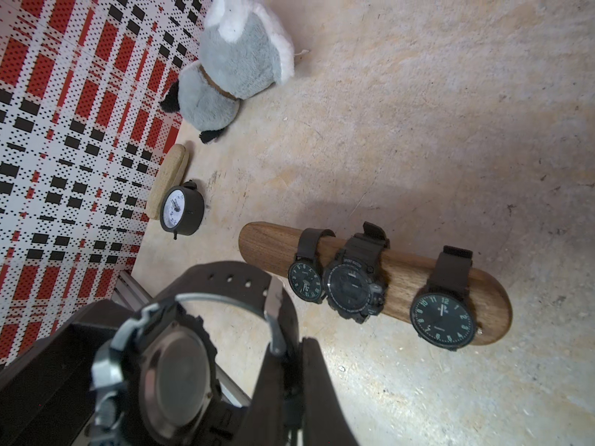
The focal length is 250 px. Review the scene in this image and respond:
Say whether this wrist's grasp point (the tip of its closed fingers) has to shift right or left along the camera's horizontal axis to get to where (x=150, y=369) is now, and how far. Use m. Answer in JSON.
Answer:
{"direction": "left", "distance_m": 0.050}

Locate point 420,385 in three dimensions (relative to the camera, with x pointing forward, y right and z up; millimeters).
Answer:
(254, 122, -150)

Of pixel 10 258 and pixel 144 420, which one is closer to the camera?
pixel 144 420

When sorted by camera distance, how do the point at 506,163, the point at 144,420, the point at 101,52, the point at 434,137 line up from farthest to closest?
the point at 101,52, the point at 434,137, the point at 506,163, the point at 144,420

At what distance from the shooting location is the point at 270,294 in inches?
3.31

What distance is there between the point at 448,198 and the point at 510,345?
0.134 metres

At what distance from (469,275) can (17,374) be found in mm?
262

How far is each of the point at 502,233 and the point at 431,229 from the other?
58 mm

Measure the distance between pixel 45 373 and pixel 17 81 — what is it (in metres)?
0.519

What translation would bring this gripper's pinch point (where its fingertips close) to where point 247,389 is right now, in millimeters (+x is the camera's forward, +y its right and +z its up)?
(263, -69, -173)

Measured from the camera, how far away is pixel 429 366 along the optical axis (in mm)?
253

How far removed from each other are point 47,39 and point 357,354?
2.194ft

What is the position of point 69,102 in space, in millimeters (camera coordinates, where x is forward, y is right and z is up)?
(452, -429, 211)

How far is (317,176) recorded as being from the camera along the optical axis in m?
0.359

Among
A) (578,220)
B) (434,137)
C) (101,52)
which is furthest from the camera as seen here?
(101,52)

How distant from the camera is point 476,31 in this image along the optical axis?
283 millimetres

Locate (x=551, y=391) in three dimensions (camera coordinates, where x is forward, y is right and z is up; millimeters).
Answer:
(208, 203, -126)

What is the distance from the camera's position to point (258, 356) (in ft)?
1.175

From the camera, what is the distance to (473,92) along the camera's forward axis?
0.899 feet

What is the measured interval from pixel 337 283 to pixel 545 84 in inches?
10.50

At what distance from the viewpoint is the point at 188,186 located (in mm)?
501

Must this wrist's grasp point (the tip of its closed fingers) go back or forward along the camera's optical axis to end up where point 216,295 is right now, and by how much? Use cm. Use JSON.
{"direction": "back", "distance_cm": 1.8}

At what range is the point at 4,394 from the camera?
10.7 centimetres

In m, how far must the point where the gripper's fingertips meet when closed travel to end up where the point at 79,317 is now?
0.134

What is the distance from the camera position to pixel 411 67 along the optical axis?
314 millimetres

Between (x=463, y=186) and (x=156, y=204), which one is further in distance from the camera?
(x=156, y=204)

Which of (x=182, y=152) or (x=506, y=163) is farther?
(x=182, y=152)
